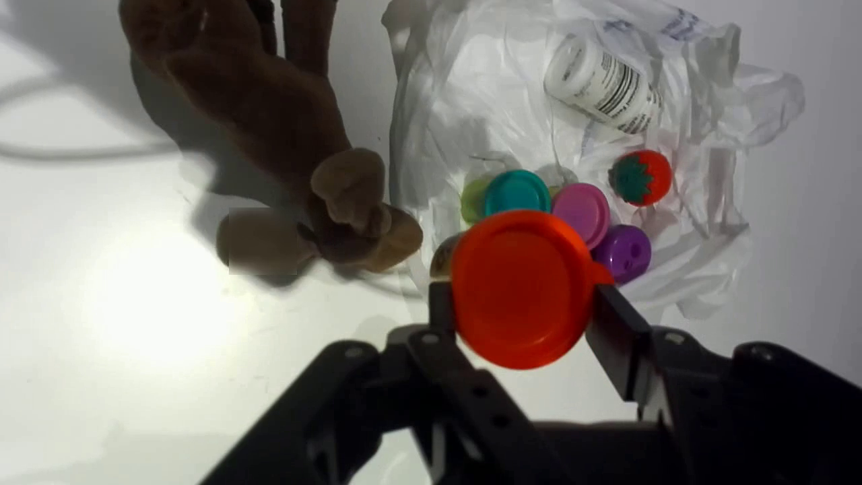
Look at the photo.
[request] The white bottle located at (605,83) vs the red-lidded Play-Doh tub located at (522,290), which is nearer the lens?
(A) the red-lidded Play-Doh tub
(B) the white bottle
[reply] A
